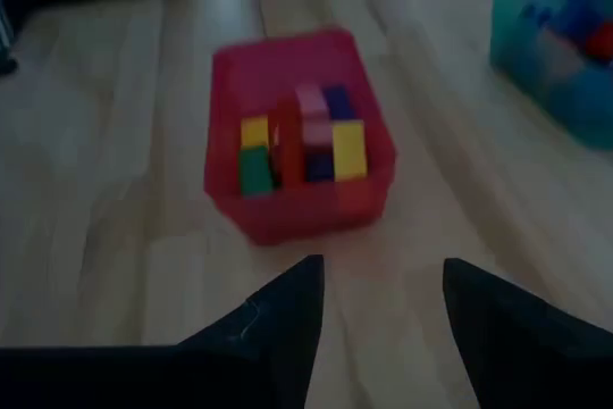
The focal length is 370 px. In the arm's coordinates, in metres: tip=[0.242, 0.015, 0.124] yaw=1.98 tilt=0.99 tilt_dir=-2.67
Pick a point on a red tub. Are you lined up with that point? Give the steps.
Red tub: pixel (295, 130)
Where the gripper would land if it went straight down: (393, 373)
Error right in the image ≈ -0.064 m
Error up in the image ≈ 0.163 m
Image right, in the arm's axes = (cos(yaw), sin(yaw)) = (cos(1.98), sin(1.98)) = (-0.398, 0.917)
Image up, in the arm's axes = (-sin(yaw), cos(yaw)) = (-0.917, -0.398)
Move = error right × image right + error up × image up = -0.064 × (-0.398, 0.917) + 0.163 × (-0.917, -0.398) = (-0.124, -0.124) m
New position = tip + move = (0.242, 0.015) + (-0.124, -0.124) = (0.118, -0.109) m
Length of the move = √((-0.124)² + (-0.124)²) = 0.175 m
Lined up (within 0.02 m)? 0.175 ≥ 0.02, so no
